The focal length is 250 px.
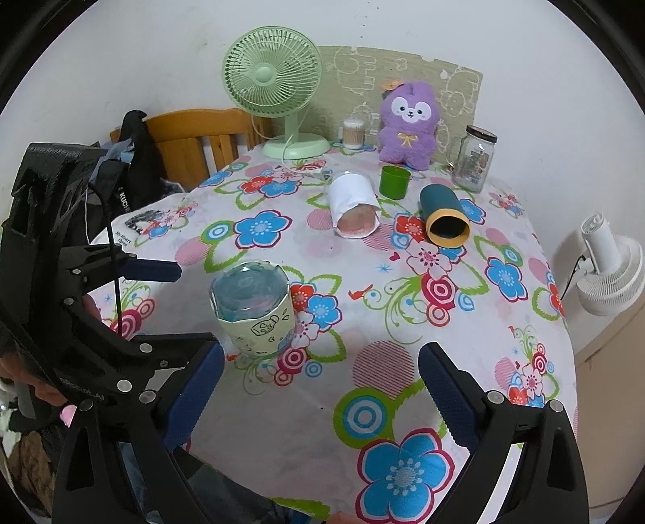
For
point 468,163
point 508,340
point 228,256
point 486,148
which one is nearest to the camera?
point 508,340

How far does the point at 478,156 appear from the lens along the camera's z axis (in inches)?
15.34

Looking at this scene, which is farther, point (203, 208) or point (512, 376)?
point (203, 208)

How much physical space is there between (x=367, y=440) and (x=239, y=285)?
0.164 meters

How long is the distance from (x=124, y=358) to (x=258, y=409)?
130 millimetres

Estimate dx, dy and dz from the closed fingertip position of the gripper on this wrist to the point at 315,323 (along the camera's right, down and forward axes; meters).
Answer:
(-0.007, 0.012, 0.117)

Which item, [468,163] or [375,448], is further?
[468,163]

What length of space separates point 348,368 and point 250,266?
0.125 meters

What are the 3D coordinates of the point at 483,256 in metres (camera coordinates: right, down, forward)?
(0.243, -0.027, 0.314)

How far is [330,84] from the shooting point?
20.11 inches

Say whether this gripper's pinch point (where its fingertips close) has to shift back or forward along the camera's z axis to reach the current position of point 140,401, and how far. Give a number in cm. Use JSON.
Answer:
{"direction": "back", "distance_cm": 7.0}

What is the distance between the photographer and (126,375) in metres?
0.083

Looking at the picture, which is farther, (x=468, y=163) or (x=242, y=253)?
(x=468, y=163)

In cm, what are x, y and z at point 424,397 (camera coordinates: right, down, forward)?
(9.3, 11.0, 19.1)

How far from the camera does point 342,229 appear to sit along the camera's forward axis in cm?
32.5

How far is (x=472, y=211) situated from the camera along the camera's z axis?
39.7 cm

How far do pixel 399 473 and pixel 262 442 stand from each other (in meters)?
0.116

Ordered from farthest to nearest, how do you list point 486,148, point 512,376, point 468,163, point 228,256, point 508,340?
point 468,163, point 486,148, point 228,256, point 508,340, point 512,376

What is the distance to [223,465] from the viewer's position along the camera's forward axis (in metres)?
0.148

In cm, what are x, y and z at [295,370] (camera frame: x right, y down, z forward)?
(-2.3, 8.6, 21.2)

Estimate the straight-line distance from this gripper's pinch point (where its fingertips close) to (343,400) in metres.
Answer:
0.097

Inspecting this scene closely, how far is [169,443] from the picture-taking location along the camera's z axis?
0.053 m

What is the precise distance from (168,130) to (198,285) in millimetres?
835

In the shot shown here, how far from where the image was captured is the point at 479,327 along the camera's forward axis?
23.6cm

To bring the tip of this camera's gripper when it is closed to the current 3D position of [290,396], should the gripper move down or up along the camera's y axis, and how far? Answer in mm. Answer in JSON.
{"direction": "down", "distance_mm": 68}

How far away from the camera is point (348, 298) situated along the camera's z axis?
267 mm

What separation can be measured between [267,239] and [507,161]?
2.097 ft
